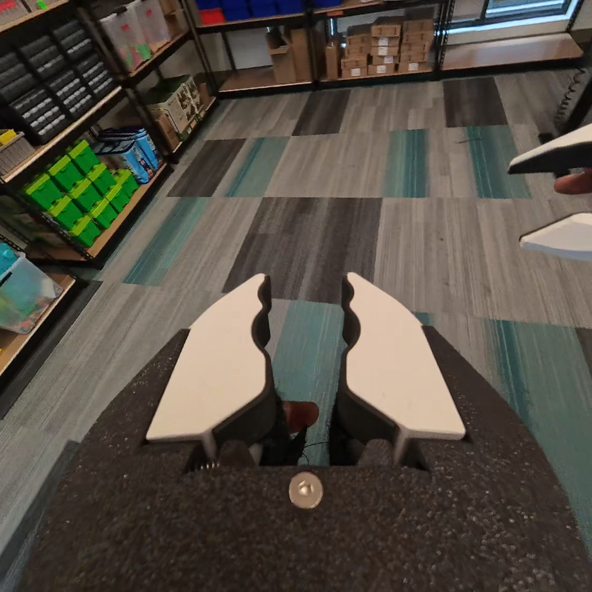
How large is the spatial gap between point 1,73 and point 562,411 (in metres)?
3.104

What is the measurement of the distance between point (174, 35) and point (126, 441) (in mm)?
3820

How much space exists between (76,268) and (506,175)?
10.268 feet

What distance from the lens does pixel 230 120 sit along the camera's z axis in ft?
10.147

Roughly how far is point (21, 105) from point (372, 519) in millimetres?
2455

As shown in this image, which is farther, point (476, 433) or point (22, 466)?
point (22, 466)

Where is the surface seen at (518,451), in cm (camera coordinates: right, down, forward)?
(4.7, 3.3, 5.7)

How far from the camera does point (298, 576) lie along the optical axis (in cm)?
4.0

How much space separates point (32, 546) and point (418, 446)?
185.4 cm

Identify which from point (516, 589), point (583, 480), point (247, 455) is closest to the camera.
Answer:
point (516, 589)

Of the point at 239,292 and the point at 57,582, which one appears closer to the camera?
the point at 57,582

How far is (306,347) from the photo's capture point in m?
1.439

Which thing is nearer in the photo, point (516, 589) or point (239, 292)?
point (516, 589)

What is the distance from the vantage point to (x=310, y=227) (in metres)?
1.931

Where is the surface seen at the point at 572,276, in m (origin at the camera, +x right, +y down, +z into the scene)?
(1.408, -0.100, 1.376)

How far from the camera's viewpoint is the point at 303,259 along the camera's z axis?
1777 millimetres

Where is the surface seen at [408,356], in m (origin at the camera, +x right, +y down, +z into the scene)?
(0.033, 0.018, 0.080)

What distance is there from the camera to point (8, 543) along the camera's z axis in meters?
1.206

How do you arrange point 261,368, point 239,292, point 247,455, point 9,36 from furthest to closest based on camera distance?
point 9,36 > point 239,292 > point 261,368 > point 247,455

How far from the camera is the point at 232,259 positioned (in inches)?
74.77

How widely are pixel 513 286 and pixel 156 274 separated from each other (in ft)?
7.055

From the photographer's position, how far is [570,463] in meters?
0.985

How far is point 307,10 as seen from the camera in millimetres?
2586
